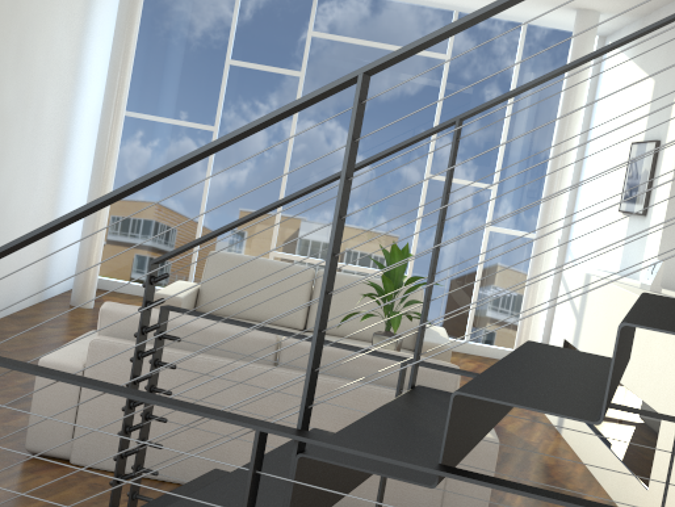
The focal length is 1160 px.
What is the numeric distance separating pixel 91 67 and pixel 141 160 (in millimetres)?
997

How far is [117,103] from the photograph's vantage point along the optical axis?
24.1 ft

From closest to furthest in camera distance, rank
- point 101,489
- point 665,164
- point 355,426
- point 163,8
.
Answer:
point 355,426, point 101,489, point 665,164, point 163,8

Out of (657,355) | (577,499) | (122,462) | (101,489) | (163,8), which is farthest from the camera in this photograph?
(163,8)

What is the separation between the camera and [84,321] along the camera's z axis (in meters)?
6.95

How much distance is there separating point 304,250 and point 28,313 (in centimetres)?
226

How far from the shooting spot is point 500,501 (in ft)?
14.8

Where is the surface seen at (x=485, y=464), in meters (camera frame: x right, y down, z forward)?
(0.50, 0.72, 3.97)

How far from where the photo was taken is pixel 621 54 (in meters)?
7.62

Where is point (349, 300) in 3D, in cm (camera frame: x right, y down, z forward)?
(7, 27, 664)

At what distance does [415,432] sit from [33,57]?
180 inches

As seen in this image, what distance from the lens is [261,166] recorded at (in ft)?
27.6

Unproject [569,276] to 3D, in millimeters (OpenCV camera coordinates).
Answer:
(1299, 128, 6523)

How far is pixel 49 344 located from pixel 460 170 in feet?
11.5

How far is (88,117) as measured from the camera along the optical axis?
306 inches

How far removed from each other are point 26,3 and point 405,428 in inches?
172

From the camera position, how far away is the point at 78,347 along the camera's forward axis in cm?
428

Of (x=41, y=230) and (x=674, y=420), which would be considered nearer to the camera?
(x=41, y=230)

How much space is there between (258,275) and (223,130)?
203 cm

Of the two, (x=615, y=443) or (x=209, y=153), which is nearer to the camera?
(x=209, y=153)

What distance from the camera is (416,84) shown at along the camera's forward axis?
8354 millimetres

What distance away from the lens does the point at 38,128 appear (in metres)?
6.64

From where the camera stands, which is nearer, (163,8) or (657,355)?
(657,355)
